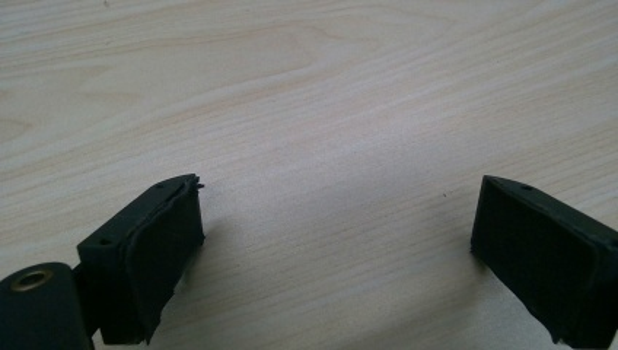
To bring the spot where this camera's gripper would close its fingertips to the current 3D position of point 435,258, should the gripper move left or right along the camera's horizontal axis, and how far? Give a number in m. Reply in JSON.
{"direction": "right", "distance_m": 0.030}

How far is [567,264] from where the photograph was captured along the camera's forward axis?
6.2 centimetres

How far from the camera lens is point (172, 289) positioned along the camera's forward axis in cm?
7.5

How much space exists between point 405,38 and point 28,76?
0.17 metres

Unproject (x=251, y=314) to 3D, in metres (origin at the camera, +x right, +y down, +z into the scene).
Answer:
(-0.017, 0.041, 0.093)

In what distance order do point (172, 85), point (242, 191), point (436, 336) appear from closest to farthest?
1. point (436, 336)
2. point (242, 191)
3. point (172, 85)

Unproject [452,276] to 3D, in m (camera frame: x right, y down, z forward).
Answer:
(0.044, 0.031, 0.097)

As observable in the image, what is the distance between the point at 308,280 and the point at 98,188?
0.08 m

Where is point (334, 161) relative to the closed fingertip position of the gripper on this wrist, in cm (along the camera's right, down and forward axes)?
(0.0, -1.3, 0.2)

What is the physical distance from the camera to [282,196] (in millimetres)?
109

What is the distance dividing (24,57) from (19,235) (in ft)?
0.28

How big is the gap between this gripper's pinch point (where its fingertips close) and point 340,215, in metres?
0.01

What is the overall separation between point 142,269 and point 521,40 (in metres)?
0.17

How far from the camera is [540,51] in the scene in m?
0.14

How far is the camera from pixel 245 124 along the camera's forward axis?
123mm

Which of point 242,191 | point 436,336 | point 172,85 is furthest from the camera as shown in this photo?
point 172,85

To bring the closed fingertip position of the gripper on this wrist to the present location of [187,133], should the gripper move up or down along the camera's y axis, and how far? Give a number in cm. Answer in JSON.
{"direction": "up", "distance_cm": 2.3}

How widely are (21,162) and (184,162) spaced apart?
0.200 feet

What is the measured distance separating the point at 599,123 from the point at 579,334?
10.1 centimetres

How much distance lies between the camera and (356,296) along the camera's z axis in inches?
3.72

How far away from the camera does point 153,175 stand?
0.11 m

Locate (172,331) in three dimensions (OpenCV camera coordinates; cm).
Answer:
(-3.9, 4.5, 9.1)

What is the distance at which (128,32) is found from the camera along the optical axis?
147 millimetres

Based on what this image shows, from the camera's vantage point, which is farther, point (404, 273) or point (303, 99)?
point (303, 99)

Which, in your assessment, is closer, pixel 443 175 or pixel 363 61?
pixel 443 175

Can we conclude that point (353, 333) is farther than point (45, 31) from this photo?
No

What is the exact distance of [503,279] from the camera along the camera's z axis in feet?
0.26
